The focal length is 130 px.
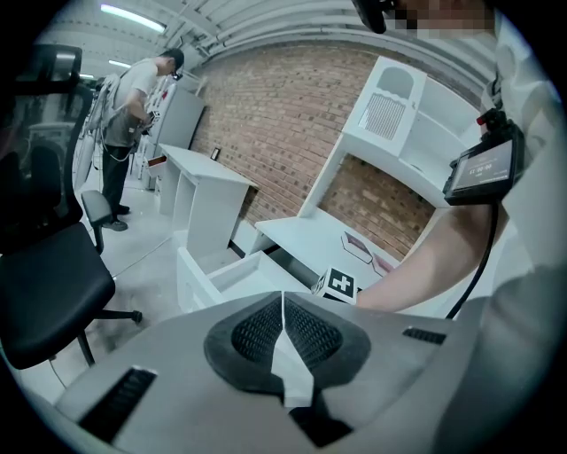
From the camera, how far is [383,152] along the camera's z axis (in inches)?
19.89

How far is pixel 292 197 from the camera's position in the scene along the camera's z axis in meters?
1.075

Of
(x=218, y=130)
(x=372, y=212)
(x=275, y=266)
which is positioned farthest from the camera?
(x=218, y=130)

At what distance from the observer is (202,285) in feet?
0.623

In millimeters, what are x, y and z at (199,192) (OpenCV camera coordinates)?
(-540, -221, 776)

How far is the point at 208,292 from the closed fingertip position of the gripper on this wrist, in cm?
15.6

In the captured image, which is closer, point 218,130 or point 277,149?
point 277,149

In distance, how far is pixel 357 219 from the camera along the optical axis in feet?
2.840

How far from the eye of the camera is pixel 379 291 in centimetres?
19.6

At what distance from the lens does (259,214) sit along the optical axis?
4.109ft

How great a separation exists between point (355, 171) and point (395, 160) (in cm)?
34.2

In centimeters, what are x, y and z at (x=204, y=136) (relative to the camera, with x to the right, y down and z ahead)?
(-112.2, -128.4, 153.9)

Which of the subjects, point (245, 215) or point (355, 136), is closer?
point (355, 136)

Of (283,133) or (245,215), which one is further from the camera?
(245,215)

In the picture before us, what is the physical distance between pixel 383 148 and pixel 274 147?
2.887 feet

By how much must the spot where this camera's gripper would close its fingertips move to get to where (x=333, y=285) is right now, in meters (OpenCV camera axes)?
(0.080, 0.050, 0.104)

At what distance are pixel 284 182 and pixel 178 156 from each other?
94.4 centimetres

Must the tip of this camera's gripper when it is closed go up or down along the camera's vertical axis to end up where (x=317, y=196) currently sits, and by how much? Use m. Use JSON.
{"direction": "up", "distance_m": 0.244}

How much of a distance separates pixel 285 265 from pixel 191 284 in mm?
553

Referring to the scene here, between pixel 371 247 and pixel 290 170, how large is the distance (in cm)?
84.1

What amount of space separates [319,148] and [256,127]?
0.707 meters

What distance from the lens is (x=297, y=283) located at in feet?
1.517

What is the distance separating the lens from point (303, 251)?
419mm

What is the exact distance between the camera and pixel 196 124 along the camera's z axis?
1496mm

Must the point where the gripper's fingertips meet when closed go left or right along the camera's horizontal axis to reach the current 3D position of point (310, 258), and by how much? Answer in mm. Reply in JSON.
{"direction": "right", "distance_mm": 76}

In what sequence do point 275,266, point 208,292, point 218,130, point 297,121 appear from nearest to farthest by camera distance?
point 208,292
point 275,266
point 297,121
point 218,130

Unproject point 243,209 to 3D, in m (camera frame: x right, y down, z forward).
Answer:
(-0.408, -0.176, 1.337)
